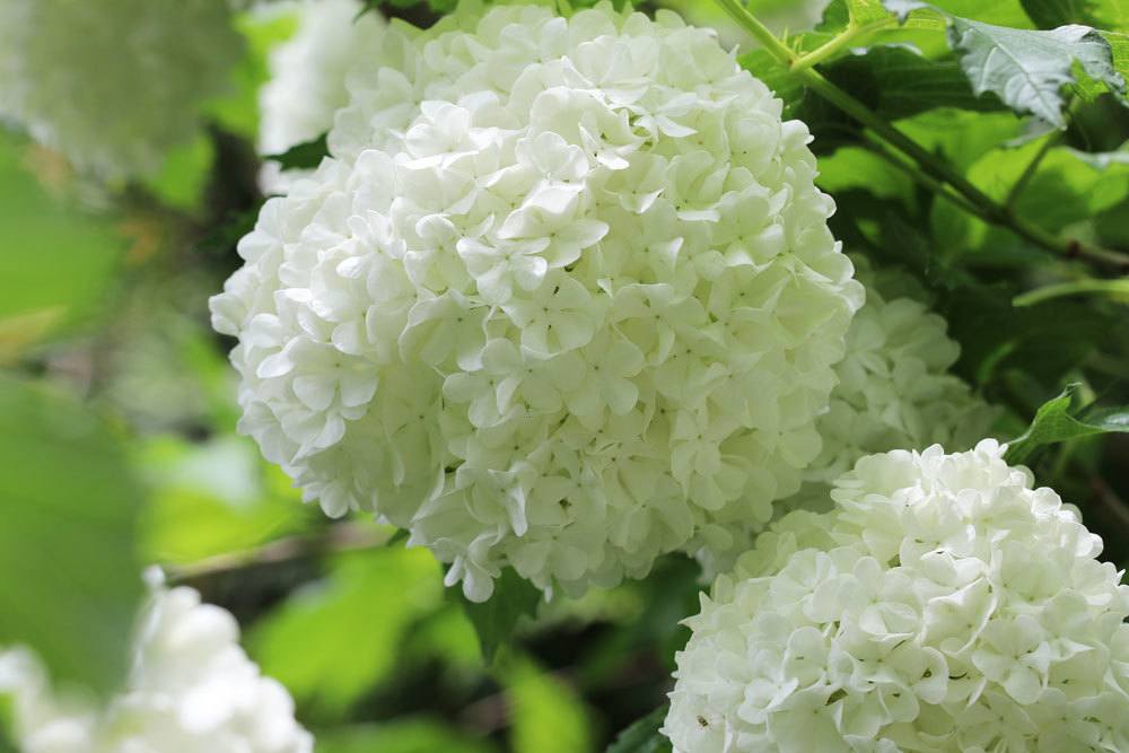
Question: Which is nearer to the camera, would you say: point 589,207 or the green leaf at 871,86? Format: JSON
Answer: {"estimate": "point 589,207"}

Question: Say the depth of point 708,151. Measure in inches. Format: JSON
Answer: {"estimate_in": 11.7}

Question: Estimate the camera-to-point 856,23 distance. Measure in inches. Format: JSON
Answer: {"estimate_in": 12.4}

